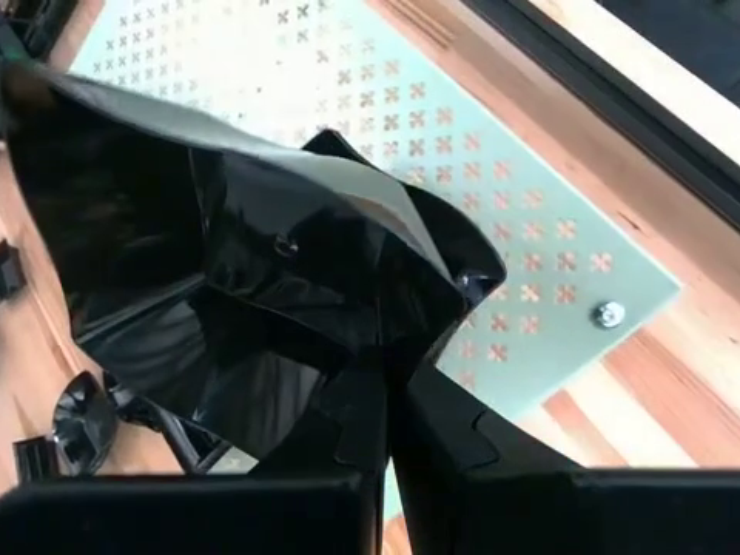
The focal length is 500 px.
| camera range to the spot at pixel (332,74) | 21.8 cm |
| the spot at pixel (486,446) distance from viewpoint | 6.4 cm |
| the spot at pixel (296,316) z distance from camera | 11.7 cm |
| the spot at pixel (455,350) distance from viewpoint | 19.5 cm |
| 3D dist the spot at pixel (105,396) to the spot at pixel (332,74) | 38.8 cm |
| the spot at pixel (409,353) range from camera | 9.6 cm |
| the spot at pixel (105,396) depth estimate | 45.3 cm |
